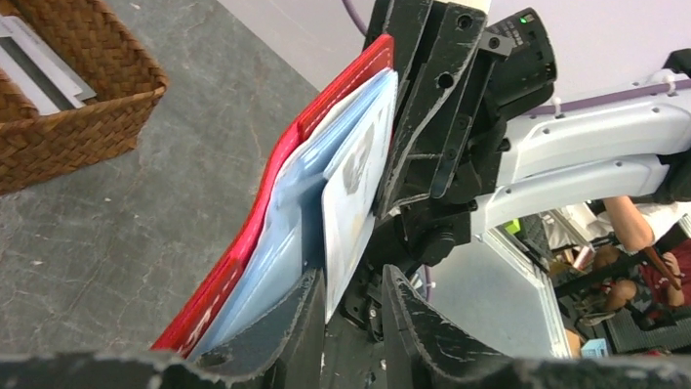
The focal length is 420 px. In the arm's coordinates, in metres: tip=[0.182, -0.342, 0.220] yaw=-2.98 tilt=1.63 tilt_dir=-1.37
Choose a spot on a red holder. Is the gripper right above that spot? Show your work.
Red holder: pixel (185, 329)
Where the gripper would land: (345, 278)
Gap right in the image ≈ -0.048 m
Gap up in the image ≈ -0.035 m
Image right, in the arm's axes = (cos(yaw), sin(yaw)) = (cos(-2.98), sin(-2.98)) = (-0.987, -0.161)
Image up, in the arm's axes = (-sin(yaw), cos(yaw)) = (0.161, -0.987)
Move = gap right * image right + gap up * image up = -0.048 * (-0.987, -0.161) + (-0.035) * (0.161, -0.987) = (0.042, 0.042) m
New position = tip + move = (0.182, -0.342) + (0.042, 0.042) = (0.224, -0.300) m
Length of the move = sqrt(0.042^2 + 0.042^2) = 0.059 m
Lined up (within 0.02 m)? 0.059 >= 0.02, so no
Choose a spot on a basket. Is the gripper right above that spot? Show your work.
Basket: pixel (11, 149)
Where the gripper would land: (345, 278)
Gap right in the image ≈ -0.134 m
Gap up in the image ≈ 0.109 m
Image right, in the arm's axes = (cos(yaw), sin(yaw)) = (cos(-2.98), sin(-2.98)) = (-0.987, -0.161)
Image up, in the arm's axes = (-sin(yaw), cos(yaw)) = (0.161, -0.987)
Move = gap right * image right + gap up * image up = -0.134 * (-0.987, -0.161) + 0.109 * (0.161, -0.987) = (0.150, -0.086) m
New position = tip + move = (0.182, -0.342) + (0.150, -0.086) = (0.332, -0.428) m
Length of the move = sqrt(0.150^2 + (-0.086)^2) = 0.173 m
Lined up (within 0.02 m)? 0.173 >= 0.02, so no
